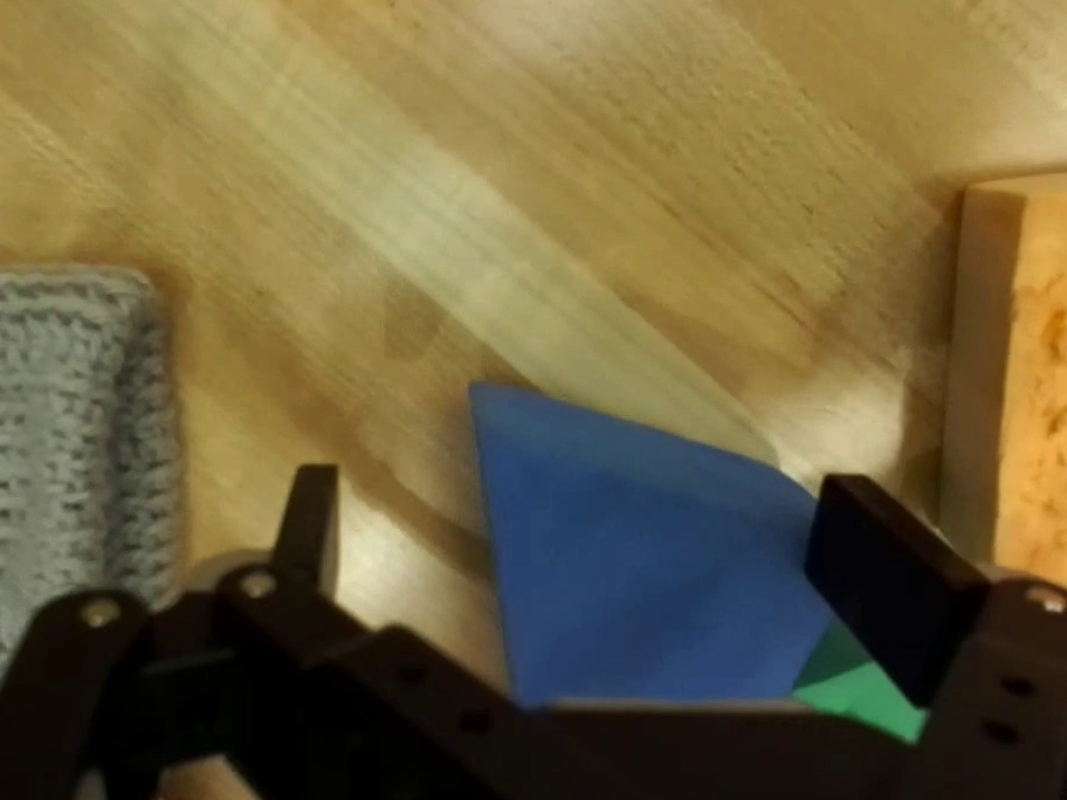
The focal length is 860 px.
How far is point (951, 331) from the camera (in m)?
0.172
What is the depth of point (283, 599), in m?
0.110
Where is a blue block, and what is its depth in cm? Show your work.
Pixel: (666, 607)
Endpoints: (494, 547), (807, 532)
Size in pixels = √((807 - 494)² + (547 - 532)²) = 313 px
Physical size ≈ 5.9 cm
Depth = focal length · physical size / size in pixels = 860 · 5.9 / 313 = 16.2 cm
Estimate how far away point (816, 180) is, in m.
0.170
